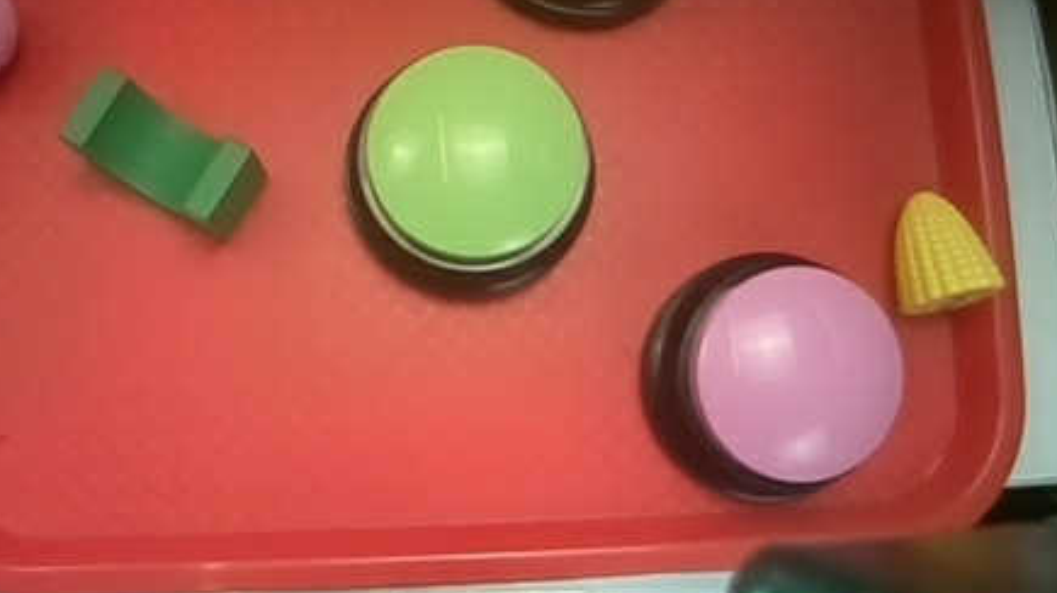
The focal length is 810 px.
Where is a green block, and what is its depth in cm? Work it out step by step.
Location: (166, 149)
Endpoints: (78, 105), (251, 204)
Size in the image = √((251 - 78)² + (204 - 105)²) = 199 px
Real size ≈ 6.4 cm
Depth = focal length · real size / size in the image = 810 · 6.4 / 199 = 26.1 cm
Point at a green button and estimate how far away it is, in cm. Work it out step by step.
Location: (475, 164)
Endpoints: (397, 73), (551, 252)
Size in the image = √((551 - 397)² + (252 - 73)²) = 236 px
Real size ≈ 7.9 cm
Depth = focal length · real size / size in the image = 810 · 7.9 / 236 = 27.1 cm
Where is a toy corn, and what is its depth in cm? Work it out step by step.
Location: (948, 253)
Endpoints: (932, 194), (955, 308)
Size in the image = √((955 - 932)² + (308 - 194)²) = 116 px
Real size ≈ 4.2 cm
Depth = focal length · real size / size in the image = 810 · 4.2 / 116 = 29.3 cm
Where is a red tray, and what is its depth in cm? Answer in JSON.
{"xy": [176, 448], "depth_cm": 28.6}
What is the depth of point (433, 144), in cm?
26.6
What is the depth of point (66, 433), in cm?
28.6
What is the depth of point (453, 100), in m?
0.27
